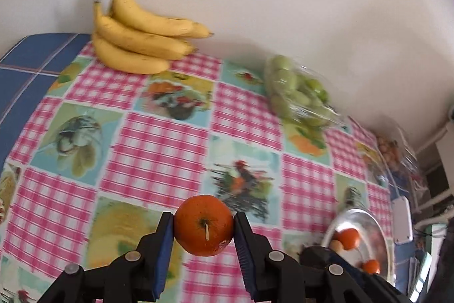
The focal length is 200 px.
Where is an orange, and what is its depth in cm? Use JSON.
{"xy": [203, 227], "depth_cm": 10.2}
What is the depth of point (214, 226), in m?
0.103
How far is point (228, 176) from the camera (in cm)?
27.6
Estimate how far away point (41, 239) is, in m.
0.178
